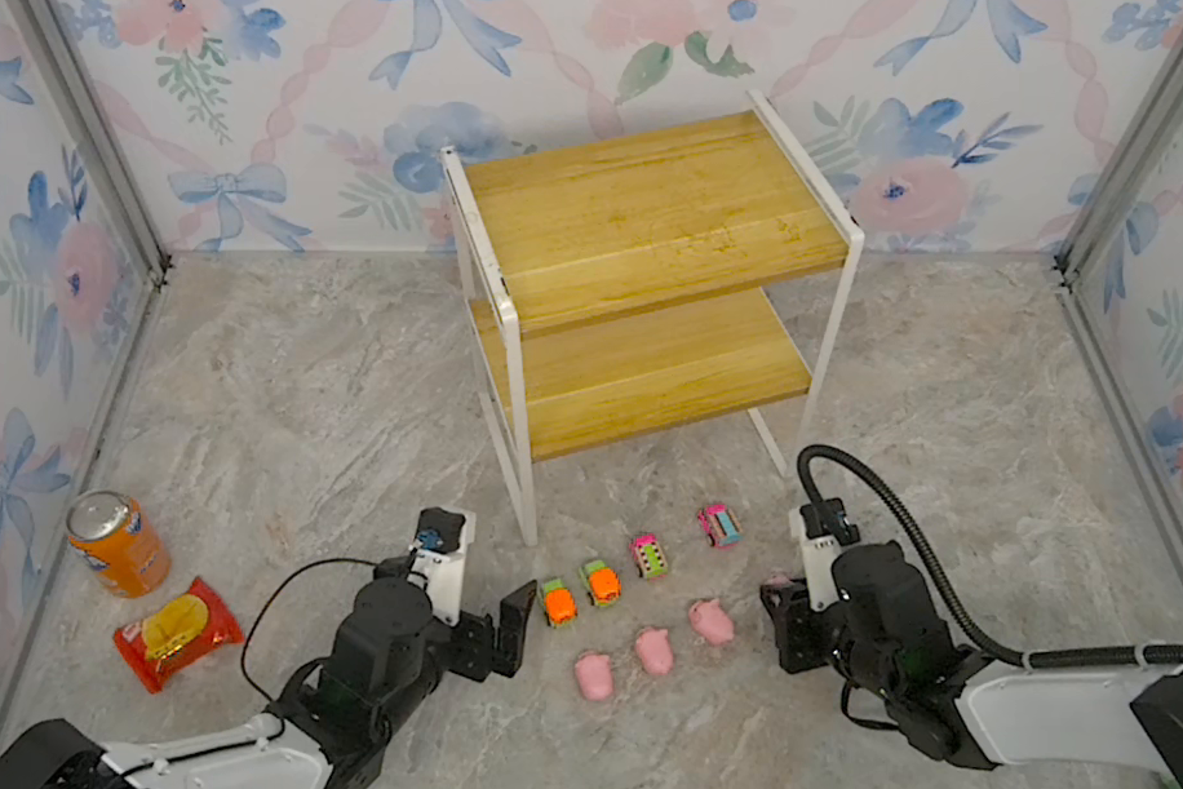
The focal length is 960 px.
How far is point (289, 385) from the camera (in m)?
1.11
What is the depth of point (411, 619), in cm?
68.3
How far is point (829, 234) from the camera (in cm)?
78.7
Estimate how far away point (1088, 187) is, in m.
1.18
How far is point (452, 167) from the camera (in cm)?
79.9
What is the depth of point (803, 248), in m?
0.78
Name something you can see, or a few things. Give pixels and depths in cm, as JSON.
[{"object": "wooden two-tier white-frame shelf", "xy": [617, 288], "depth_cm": 74.8}]
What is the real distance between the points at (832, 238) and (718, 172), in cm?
11.7
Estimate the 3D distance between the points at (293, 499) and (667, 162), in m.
0.52
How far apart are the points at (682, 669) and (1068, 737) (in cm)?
37.5
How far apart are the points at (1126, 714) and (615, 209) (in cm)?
49.7
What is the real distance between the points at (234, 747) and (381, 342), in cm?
62.0
